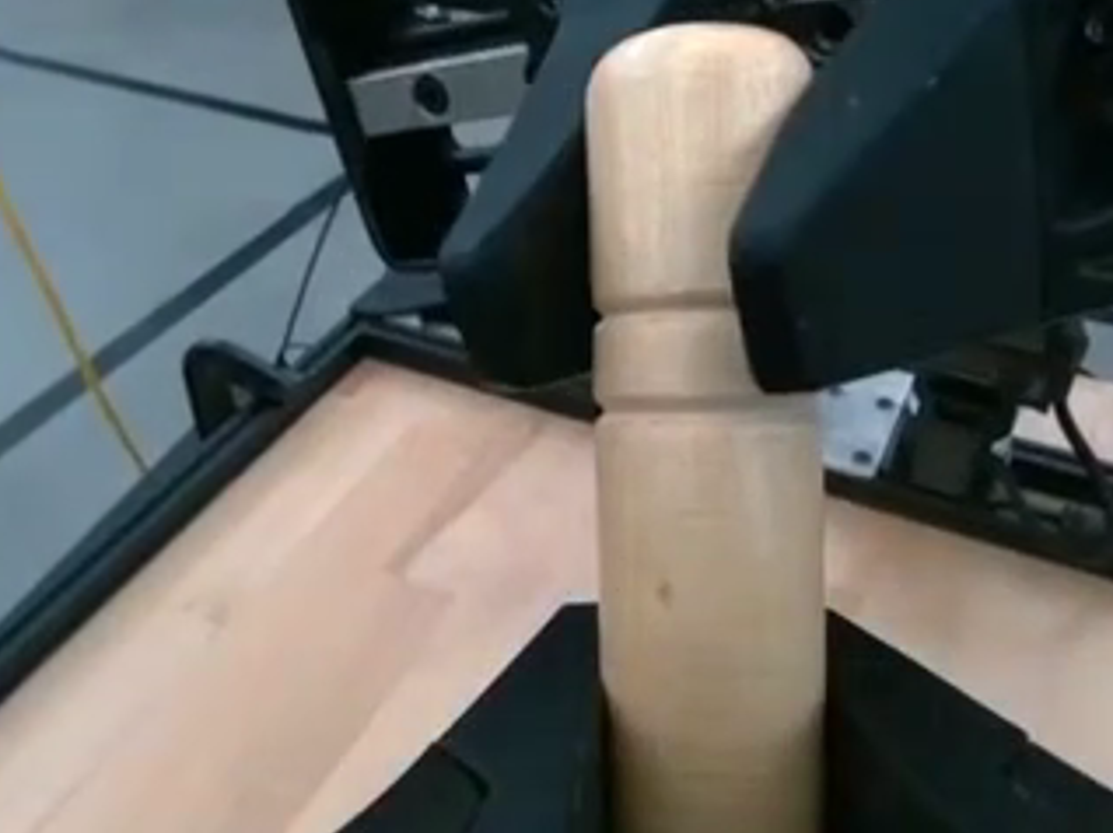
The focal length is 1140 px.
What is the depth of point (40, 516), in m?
1.880
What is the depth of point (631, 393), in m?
0.083
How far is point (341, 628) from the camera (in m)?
0.562
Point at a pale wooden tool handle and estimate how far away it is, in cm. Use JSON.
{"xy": [708, 446], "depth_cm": 8.1}
